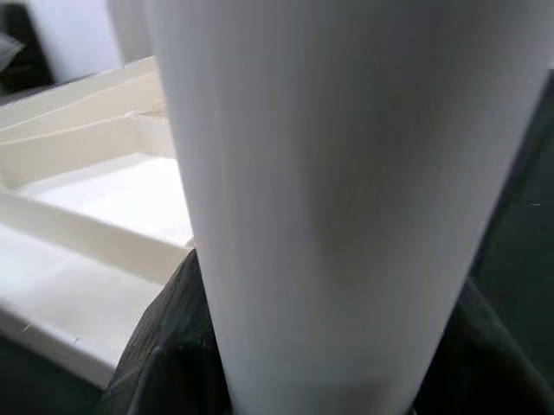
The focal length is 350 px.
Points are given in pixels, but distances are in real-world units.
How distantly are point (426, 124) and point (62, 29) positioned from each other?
1000 mm

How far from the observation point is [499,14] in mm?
37

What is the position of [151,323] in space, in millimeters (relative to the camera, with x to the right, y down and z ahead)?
(-22, 21, 60)

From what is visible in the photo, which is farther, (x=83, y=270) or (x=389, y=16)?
(x=83, y=270)

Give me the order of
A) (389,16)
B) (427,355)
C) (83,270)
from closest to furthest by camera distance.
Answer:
(389,16)
(427,355)
(83,270)

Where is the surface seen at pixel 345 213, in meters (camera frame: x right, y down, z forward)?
(0.010, 0.001, 0.049)

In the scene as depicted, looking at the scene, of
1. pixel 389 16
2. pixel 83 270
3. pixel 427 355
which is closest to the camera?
pixel 389 16

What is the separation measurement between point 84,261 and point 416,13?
0.684 feet

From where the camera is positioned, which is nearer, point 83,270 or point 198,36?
point 198,36

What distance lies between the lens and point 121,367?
0.186ft

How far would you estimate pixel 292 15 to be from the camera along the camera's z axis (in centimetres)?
3.7

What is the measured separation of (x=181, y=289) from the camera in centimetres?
6.4

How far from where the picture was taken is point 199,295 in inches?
2.47

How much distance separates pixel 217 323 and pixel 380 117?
0.04 meters

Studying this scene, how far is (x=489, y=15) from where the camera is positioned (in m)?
0.04

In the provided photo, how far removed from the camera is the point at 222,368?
0.06 meters

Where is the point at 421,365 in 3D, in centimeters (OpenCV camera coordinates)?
(2.4, 2.7, 5.8)

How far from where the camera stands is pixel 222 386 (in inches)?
2.41

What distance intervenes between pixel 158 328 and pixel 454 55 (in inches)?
2.29

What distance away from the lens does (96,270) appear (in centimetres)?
18.9
